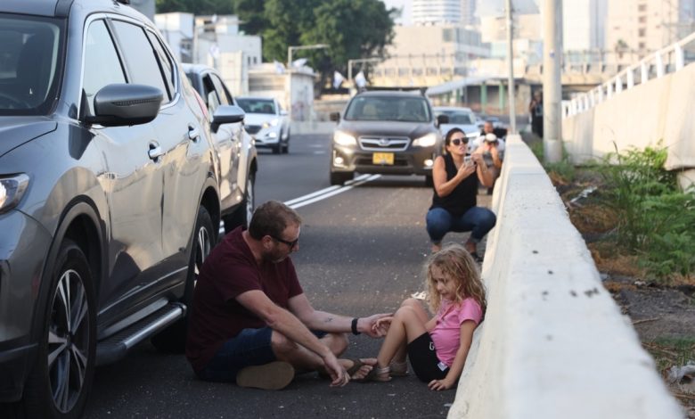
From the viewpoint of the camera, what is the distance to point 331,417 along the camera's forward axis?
5855 mm

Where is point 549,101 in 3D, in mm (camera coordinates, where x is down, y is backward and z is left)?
(-1948, -24625, -3632)

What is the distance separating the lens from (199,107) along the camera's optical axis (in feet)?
26.9

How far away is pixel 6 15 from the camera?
6086mm

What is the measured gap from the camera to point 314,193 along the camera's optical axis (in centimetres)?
2139

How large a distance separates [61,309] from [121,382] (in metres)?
1.50

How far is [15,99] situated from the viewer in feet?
18.5

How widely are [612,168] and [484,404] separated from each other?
867cm

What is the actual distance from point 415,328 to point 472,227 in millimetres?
5324

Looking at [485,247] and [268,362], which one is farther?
[485,247]

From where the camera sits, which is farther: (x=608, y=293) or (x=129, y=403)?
(x=129, y=403)

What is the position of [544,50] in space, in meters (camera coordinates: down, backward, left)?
(-2.97, -25.52, -3.68)

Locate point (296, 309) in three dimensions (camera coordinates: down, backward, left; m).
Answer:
(0.51, -6.98, 0.26)

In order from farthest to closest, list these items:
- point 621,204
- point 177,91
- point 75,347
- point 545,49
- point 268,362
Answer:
1. point 545,49
2. point 621,204
3. point 177,91
4. point 268,362
5. point 75,347

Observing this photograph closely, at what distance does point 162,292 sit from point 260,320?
0.51 m

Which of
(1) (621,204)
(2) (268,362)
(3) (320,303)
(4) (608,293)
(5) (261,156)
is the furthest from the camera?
(5) (261,156)

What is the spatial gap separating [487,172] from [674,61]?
191 inches

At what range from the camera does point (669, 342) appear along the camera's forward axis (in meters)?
6.87

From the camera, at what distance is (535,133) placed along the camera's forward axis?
42.6 metres

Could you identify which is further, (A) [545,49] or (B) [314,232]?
(A) [545,49]

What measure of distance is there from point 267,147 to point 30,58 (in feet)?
111

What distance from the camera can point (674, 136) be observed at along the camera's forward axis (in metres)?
13.5

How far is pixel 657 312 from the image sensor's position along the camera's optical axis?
26.6 feet
